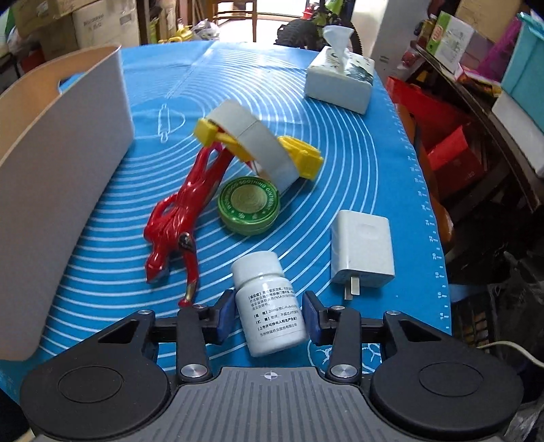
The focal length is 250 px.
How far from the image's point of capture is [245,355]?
0.156 m

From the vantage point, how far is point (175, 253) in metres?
0.186

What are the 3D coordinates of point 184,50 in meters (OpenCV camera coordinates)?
(-0.180, -0.392, 0.398)

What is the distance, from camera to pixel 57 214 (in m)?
0.141

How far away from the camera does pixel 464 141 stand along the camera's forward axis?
532 millimetres

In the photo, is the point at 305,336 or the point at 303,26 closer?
the point at 305,336

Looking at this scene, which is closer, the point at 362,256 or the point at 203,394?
the point at 203,394

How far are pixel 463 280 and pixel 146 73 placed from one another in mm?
968

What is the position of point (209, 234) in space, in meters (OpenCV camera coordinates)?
(-0.049, -0.004, 0.198)

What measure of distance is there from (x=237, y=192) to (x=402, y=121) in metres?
0.545

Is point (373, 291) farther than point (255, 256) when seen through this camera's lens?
Yes

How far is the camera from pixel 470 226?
0.568 m

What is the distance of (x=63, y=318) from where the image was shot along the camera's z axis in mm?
148

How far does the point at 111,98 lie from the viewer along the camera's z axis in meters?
0.165

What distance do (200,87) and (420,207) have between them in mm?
330

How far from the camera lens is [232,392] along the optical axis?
51 mm

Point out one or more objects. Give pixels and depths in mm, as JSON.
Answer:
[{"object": "bin", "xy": [68, 177], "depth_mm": 144}, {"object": "white charger", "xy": [362, 251], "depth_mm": 171}, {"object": "tape roll", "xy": [251, 139], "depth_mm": 150}, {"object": "red figurine", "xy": [180, 217], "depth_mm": 169}, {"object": "green ointment tin", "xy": [249, 203], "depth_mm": 192}, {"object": "tissue pack", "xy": [340, 81], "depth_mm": 277}]

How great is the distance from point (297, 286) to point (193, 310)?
10.2cm
